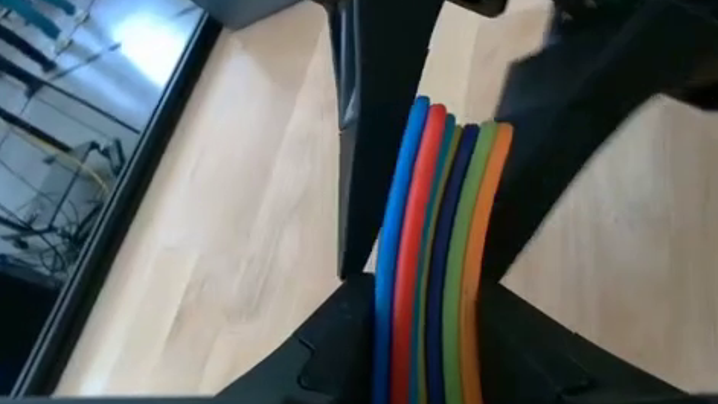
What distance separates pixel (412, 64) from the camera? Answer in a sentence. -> The depth of pixel (412, 64) is 10.4 centimetres.
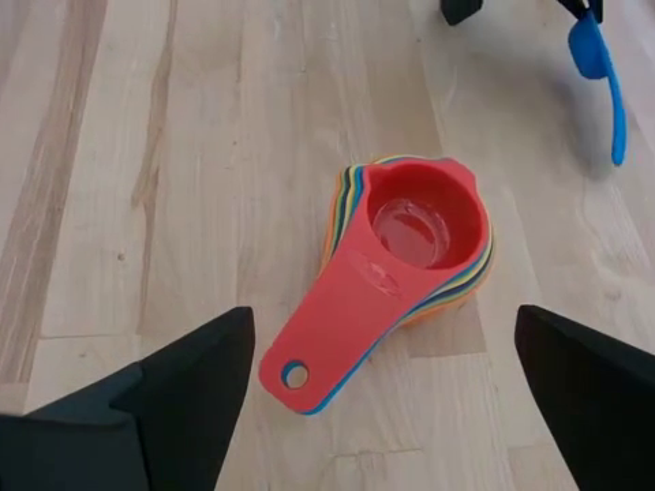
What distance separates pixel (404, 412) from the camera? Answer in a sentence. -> The depth of pixel (404, 412) is 22.8 centimetres.
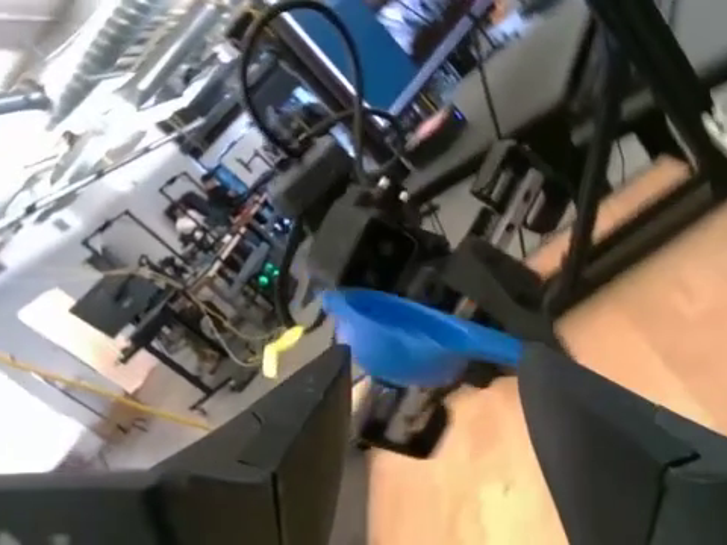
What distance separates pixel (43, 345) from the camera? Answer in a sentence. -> The depth of pixel (43, 345) is 428.8 centimetres.
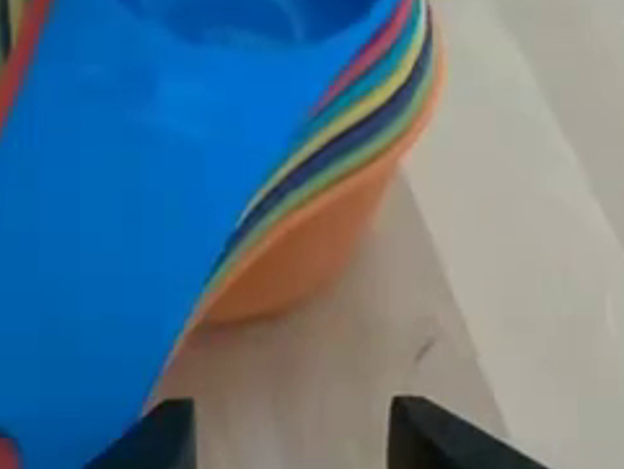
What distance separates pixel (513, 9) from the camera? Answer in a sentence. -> The depth of pixel (513, 9) is 25.4 centimetres.
